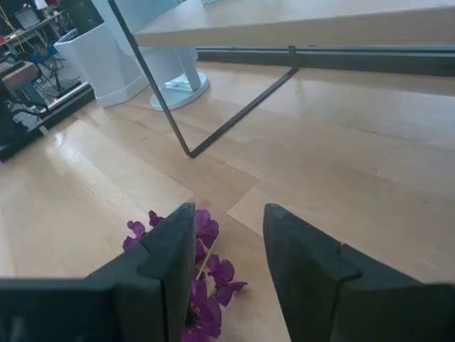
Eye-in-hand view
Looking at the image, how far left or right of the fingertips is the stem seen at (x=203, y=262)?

Left by 0.008m.

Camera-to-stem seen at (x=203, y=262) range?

Approximately 0.215m.

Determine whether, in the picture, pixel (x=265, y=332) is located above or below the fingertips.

Below.

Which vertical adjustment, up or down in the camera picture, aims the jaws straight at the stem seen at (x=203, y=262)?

Down.

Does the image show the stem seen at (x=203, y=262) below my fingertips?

Yes.

